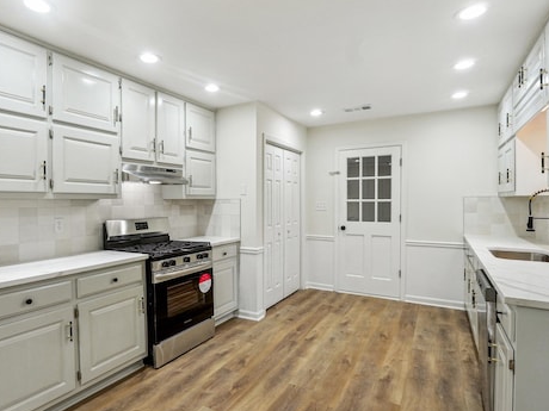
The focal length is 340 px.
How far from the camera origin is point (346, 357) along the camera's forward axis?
3.02 meters

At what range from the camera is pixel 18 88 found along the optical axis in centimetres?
205

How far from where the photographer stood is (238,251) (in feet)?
12.7

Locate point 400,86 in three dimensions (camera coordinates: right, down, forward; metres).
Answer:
(1.20, -1.16, 3.48)

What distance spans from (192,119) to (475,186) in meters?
3.40

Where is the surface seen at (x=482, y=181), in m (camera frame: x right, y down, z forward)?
(2.42, -0.28, 4.33)

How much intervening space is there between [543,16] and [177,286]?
3108 millimetres

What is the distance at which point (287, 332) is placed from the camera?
3524 mm

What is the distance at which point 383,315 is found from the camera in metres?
4.13

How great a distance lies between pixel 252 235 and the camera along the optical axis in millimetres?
3815

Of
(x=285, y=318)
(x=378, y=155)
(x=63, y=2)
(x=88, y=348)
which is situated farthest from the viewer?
(x=378, y=155)

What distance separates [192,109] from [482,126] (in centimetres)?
338

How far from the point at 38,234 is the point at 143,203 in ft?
3.55

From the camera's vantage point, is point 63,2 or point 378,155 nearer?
point 63,2

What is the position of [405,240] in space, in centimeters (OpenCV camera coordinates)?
(166, 44, 464)

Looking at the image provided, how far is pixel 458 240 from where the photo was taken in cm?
440

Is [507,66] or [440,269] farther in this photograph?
[440,269]

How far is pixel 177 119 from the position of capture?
3.42 meters

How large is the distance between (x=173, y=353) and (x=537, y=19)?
345 centimetres

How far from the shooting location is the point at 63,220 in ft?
8.59

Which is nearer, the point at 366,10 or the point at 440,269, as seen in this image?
the point at 366,10

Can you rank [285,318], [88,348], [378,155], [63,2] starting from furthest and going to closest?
[378,155]
[285,318]
[88,348]
[63,2]

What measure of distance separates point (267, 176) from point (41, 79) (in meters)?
2.48
